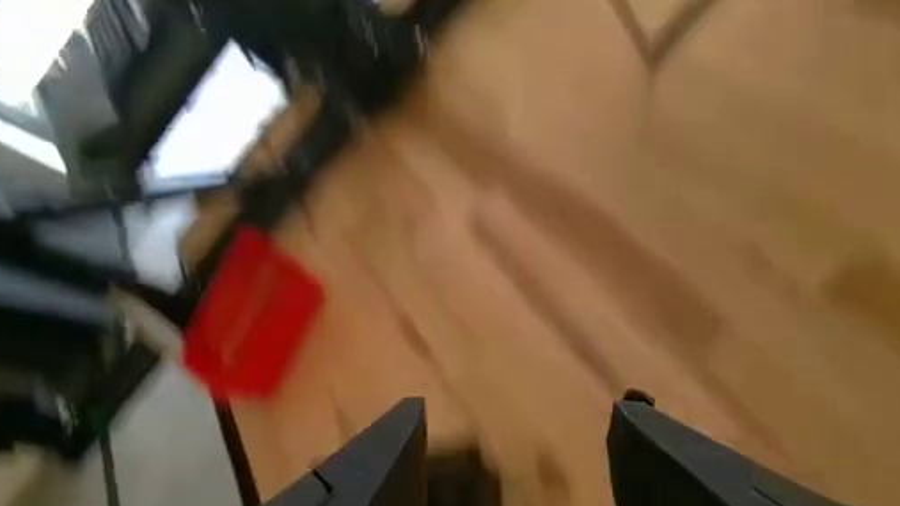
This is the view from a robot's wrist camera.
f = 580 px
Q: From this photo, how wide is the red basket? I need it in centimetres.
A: It's about 11.7 centimeters across.
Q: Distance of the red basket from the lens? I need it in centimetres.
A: It's roughly 55.6 centimeters from the lens.
